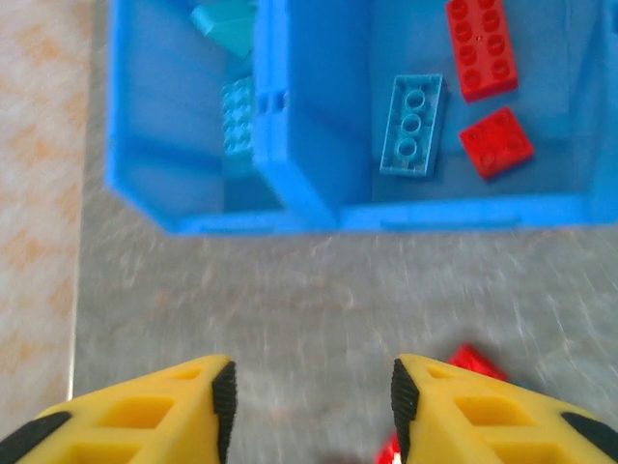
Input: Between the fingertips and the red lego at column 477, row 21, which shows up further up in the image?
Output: The red lego at column 477, row 21 is further up in the image.
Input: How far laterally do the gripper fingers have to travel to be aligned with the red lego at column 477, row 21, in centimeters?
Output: From here, 10.2 centimeters to the right.
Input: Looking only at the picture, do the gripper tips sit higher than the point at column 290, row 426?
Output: Yes.
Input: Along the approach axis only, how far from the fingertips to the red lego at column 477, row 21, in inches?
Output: Estimated 7.8 inches.
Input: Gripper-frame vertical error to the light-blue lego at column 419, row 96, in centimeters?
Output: You'd move 4.2 centimeters up.
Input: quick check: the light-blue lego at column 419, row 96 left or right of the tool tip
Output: Right, that's it.
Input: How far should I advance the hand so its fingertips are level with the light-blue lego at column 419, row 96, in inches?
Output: 7.7 inches forward.
